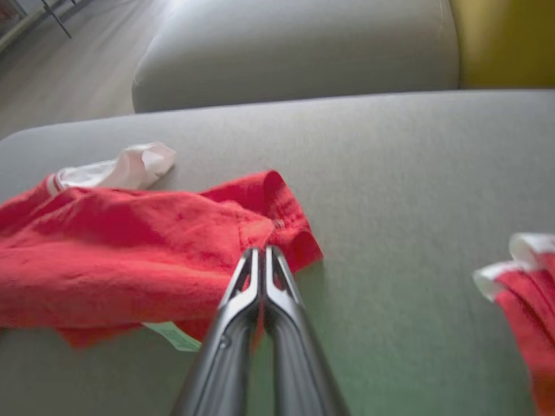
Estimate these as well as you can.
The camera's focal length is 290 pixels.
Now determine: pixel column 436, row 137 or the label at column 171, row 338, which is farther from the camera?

Pixel column 436, row 137.

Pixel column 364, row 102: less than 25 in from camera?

Yes.

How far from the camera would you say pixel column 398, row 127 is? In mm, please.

Roughly 258 mm.

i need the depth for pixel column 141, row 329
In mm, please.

Roughly 200 mm.

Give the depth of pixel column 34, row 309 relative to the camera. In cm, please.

Roughly 16 cm.

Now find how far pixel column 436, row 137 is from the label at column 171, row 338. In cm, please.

Roughly 25 cm.

